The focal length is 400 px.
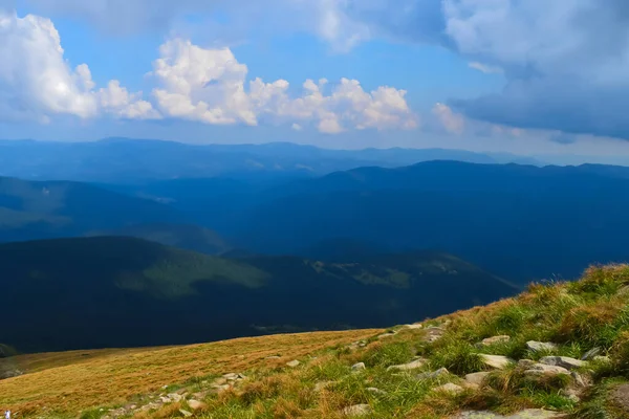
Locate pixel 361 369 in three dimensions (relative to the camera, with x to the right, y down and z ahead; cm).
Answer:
(144, 492, 1227)

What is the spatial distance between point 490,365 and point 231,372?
17.1 meters

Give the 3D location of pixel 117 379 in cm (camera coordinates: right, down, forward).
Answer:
(-1559, 1351, 3164)

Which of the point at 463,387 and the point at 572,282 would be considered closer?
the point at 463,387

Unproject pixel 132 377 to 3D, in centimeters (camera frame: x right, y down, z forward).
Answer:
(-1438, 1330, 3153)

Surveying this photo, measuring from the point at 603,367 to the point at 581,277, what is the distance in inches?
409

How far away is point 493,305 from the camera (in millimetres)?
20516

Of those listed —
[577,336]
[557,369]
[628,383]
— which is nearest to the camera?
[628,383]

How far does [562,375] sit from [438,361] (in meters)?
3.42

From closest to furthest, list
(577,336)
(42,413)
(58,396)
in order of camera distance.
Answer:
(577,336) < (42,413) < (58,396)

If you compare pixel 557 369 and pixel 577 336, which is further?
pixel 577 336

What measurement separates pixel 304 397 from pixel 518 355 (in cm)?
555

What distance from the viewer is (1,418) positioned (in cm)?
2275

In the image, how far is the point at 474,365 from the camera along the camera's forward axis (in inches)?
387

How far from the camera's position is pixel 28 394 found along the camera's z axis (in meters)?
34.3

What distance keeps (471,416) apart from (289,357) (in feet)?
51.3

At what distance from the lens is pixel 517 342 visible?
1089 cm

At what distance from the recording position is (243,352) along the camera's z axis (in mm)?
39188

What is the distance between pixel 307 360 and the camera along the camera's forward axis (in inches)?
742

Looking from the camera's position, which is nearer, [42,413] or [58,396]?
[42,413]

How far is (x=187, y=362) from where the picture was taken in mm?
35875

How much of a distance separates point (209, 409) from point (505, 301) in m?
13.4

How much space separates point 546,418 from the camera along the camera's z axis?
6629mm
